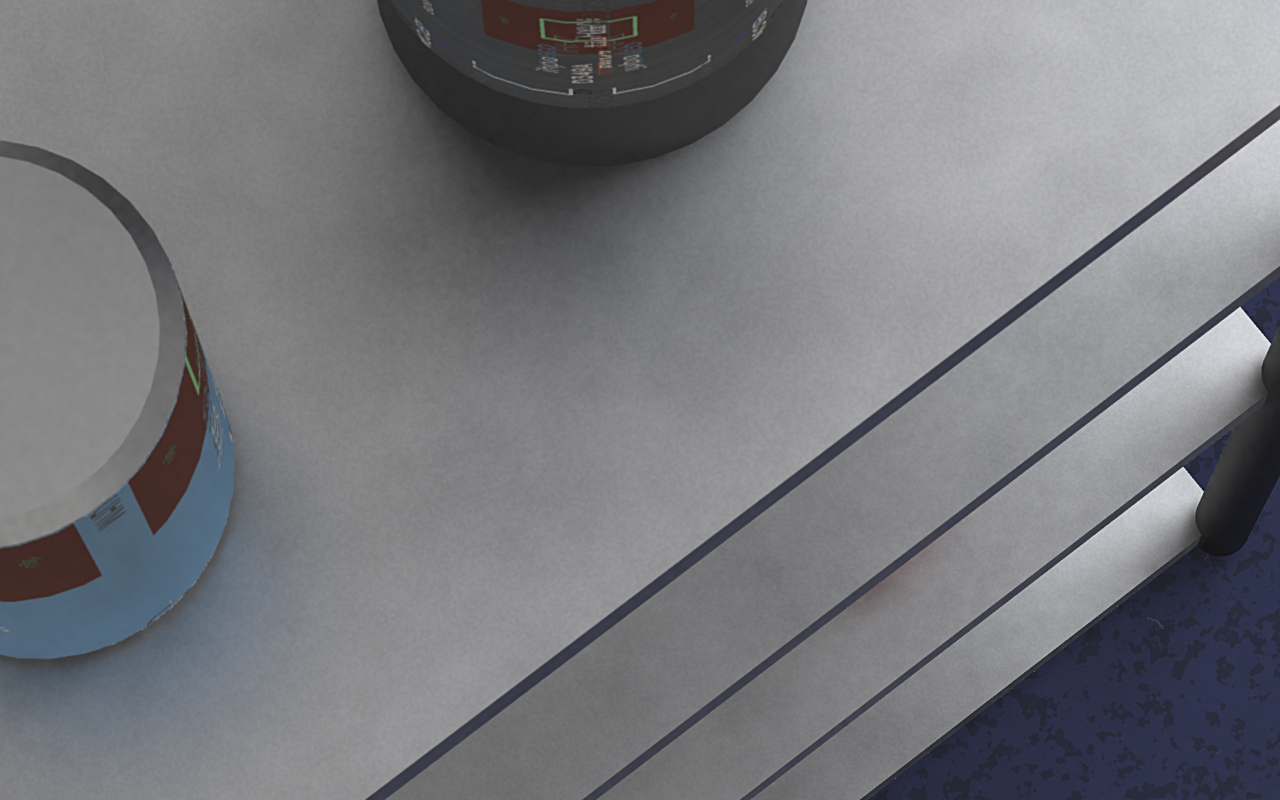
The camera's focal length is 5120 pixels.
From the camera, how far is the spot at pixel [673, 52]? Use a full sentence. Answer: Seen from the camera, the spot at pixel [673, 52] lies at a depth of 0.950 metres.
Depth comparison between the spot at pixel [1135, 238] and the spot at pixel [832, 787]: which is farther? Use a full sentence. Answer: In terms of distance to the camera, between the spot at pixel [1135, 238] and the spot at pixel [832, 787] the larger belongs to the spot at pixel [832, 787].
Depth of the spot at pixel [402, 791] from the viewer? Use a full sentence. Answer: From the lens, the spot at pixel [402, 791] is about 1.168 metres away.
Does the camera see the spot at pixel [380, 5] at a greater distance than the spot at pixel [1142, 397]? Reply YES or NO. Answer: NO
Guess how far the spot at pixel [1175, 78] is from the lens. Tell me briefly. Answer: The spot at pixel [1175, 78] sits 1.015 metres from the camera.
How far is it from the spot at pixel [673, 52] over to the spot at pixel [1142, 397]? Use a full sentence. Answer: The estimated distance from the spot at pixel [1142, 397] to the spot at pixel [673, 52] is 0.451 metres.
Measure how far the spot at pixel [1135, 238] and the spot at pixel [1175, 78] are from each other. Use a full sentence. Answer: The spot at pixel [1175, 78] lies at a distance from the spot at pixel [1135, 238] of about 0.184 metres.
